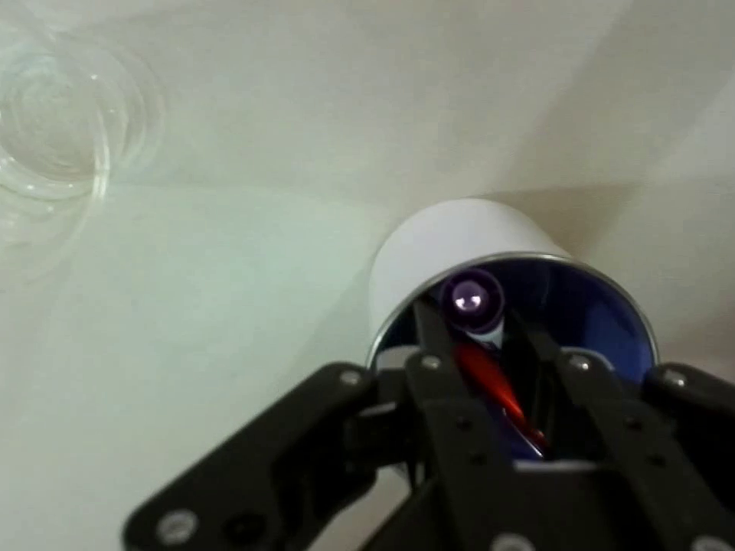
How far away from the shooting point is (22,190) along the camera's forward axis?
0.771 feet

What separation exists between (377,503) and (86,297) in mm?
179

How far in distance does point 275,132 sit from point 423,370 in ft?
0.468

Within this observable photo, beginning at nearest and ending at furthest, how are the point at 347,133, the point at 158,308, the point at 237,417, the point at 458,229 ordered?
the point at 458,229 < the point at 347,133 < the point at 158,308 < the point at 237,417

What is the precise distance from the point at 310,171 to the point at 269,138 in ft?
0.070

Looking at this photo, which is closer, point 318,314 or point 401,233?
point 401,233

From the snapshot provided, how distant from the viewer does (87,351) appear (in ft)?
0.868

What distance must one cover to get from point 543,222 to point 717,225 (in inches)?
3.18

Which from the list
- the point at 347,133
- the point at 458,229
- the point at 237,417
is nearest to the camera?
the point at 458,229

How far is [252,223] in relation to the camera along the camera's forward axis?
244mm

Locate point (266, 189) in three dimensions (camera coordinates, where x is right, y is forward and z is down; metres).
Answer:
(-0.043, 0.240, -0.037)

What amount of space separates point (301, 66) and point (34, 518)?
27.3cm

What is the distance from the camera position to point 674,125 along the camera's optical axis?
0.239 m

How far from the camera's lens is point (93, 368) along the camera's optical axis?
26.8cm

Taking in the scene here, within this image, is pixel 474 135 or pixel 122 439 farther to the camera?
pixel 122 439

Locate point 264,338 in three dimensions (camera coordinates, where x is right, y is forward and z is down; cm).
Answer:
(-4.9, 26.4, 3.0)

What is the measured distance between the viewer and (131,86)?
0.730 ft

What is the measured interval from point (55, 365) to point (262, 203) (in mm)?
129

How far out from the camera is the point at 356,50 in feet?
0.727

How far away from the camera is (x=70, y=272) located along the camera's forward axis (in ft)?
0.818

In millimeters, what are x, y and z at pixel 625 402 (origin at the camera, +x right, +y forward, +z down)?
(48, 104, 24)

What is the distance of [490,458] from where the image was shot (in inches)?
3.51

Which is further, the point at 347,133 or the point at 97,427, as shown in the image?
the point at 97,427
